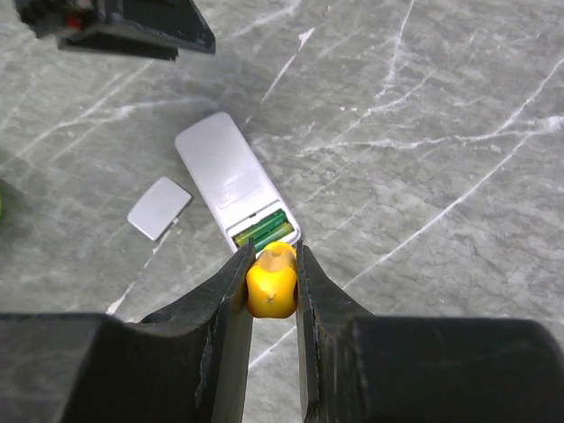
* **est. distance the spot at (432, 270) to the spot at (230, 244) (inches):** 6
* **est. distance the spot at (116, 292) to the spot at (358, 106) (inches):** 10
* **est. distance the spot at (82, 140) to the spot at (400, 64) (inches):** 12
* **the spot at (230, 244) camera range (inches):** 11
